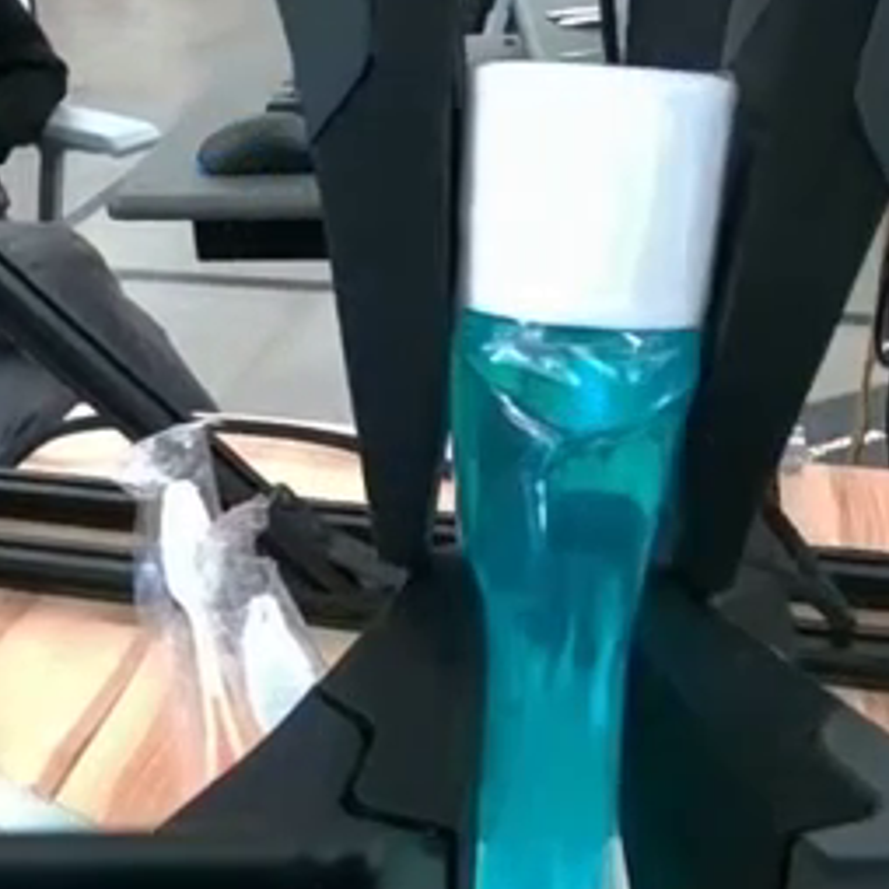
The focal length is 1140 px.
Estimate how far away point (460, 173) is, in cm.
9.1
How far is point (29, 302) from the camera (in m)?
0.475
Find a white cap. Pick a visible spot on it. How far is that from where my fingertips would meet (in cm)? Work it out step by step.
Where the fingertips would meet: at (544, 598), depth ≈ 10.9 cm
White cap: at (600, 138), depth ≈ 8.2 cm
Forward = object depth − fingertip depth = 8.2 − 10.9 = -2.7 cm
Right of the fingertips ≈ 0.1 cm
Down from the fingertips ≈ -3.8 cm
Total distance = √(forward² + right² + down²) = √((-2.7)² + 0.1² + (-3.8)²) = 4.7 cm
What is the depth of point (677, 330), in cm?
8.8
